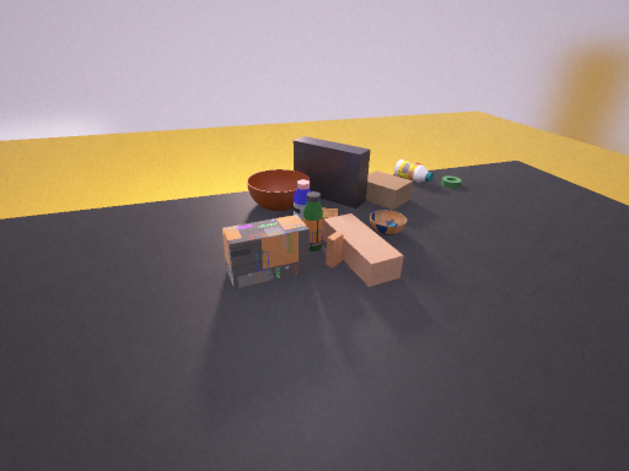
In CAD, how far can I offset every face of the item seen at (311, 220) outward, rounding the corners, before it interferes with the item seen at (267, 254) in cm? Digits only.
3
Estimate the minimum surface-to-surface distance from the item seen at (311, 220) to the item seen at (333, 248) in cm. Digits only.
5
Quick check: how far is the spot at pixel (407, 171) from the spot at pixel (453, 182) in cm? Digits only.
15
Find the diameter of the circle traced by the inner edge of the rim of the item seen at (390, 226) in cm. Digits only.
9
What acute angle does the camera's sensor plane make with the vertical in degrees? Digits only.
30
